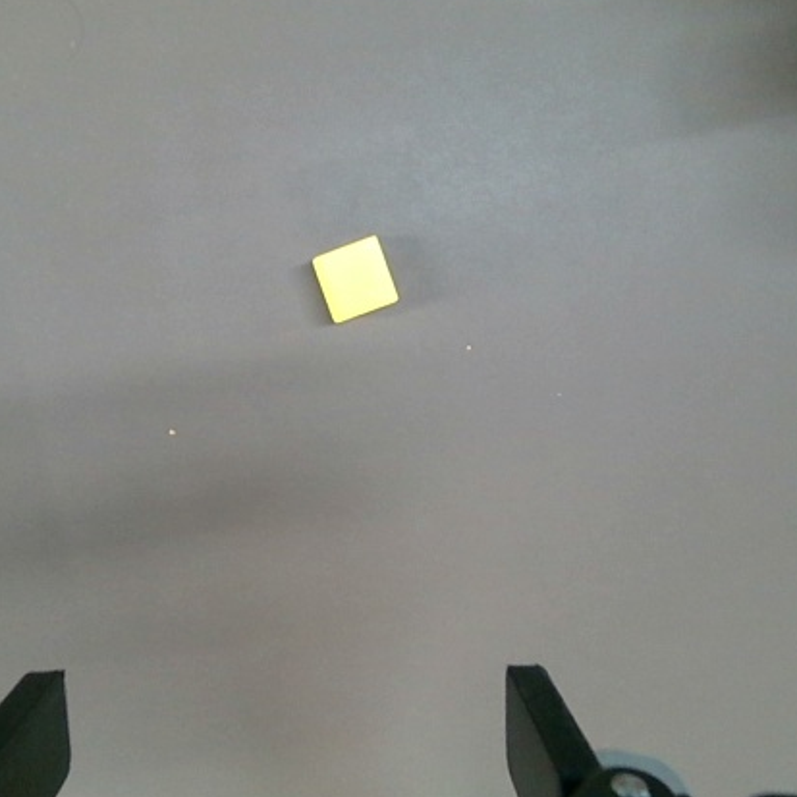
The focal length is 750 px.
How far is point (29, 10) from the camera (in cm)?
54.1
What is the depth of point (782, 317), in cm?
57.6
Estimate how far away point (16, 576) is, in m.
0.631
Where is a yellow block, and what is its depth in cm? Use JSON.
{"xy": [356, 280], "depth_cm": 53.3}
